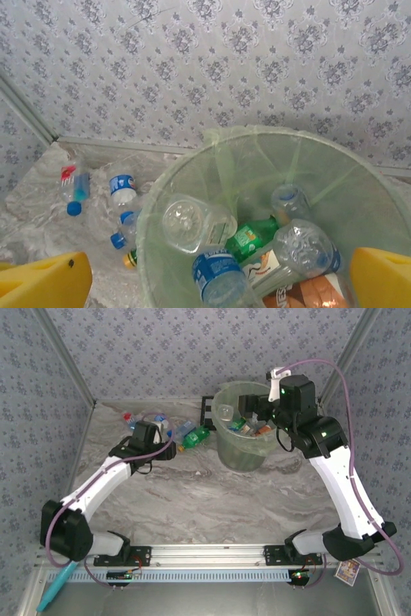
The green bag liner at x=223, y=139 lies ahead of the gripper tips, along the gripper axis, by 0.241 m.
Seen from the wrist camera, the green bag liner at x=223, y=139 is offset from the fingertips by 0.008 m right.
